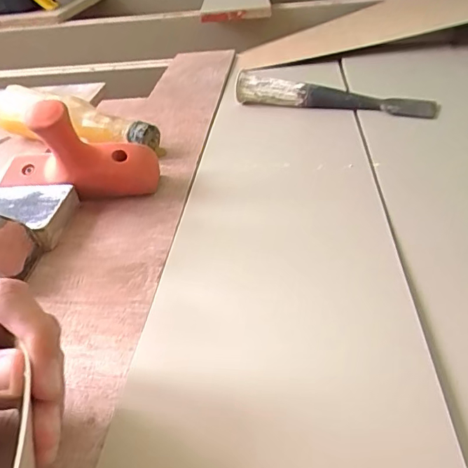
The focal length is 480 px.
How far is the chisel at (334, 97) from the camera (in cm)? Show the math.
Edge pixels: (235, 86), (438, 103)
Actual size ≈ 21.4 cm
Size in pixels = √((438 − 235)² + (103 − 86)²) = 204 px
Depth = focal length × actual size ÷ size in pixels = 480 × 21.4 ÷ 204 = 50.4 cm
